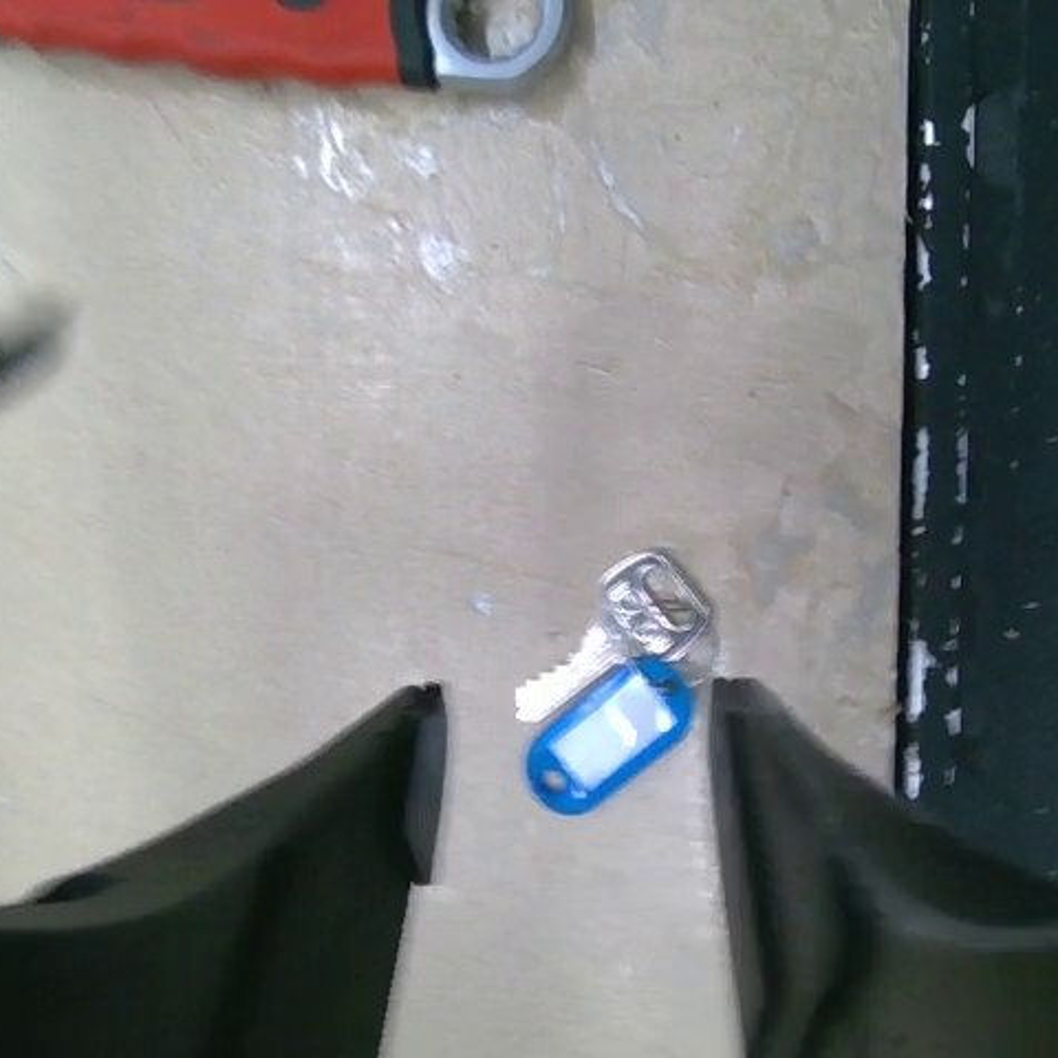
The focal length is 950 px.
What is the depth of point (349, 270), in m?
0.223
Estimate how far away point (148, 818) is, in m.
0.256
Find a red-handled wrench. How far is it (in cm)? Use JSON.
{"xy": [329, 42], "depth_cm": 20.2}
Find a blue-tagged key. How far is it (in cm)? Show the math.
Position in the image: (622, 721)
Opposite edges: (536, 792), (681, 677)
Span in the image = sqrt((681 - 536)^2 + (792 - 677)^2) = 185 px
Actual span: about 4.7 cm
Distance from the camera = focal length * actual span / span in the image = 950 * 4.7 / 185 = 24.1 cm
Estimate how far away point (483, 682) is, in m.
0.233
